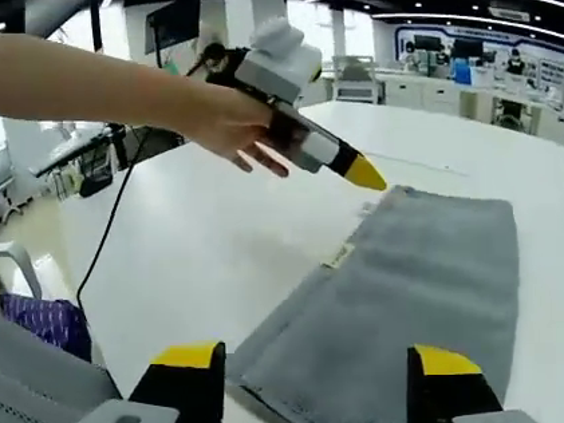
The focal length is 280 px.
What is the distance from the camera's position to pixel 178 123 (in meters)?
0.254

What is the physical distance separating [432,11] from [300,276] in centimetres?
718.9

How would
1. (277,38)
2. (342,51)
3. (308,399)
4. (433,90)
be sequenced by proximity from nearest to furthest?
(308,399)
(277,38)
(433,90)
(342,51)

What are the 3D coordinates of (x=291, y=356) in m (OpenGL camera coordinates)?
(0.005, -0.107, -0.190)

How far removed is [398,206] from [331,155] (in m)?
0.148

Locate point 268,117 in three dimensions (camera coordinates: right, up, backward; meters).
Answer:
(-0.014, 0.088, -0.253)

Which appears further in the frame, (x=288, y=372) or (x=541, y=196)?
(x=541, y=196)

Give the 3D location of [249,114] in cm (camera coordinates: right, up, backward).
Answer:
(-3.1, 9.0, -25.2)

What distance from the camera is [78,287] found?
0.288 metres

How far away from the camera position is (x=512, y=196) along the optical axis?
1.188ft

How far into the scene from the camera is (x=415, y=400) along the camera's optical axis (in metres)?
0.069

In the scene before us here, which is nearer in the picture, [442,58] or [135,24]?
[135,24]

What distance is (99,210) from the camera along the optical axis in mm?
481

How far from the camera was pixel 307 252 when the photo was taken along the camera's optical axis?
31.0 cm

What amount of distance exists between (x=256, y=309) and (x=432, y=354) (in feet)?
0.598

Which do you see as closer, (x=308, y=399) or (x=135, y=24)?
(x=308, y=399)

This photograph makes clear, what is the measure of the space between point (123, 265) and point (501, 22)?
726.9 cm

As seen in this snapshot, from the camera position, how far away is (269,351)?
196 mm

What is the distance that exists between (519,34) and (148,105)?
7234 mm

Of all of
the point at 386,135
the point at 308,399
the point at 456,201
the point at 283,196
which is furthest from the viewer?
the point at 386,135

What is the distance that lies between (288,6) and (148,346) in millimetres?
5814

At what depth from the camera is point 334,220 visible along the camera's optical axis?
1.185 feet

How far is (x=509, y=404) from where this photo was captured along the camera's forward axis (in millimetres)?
115
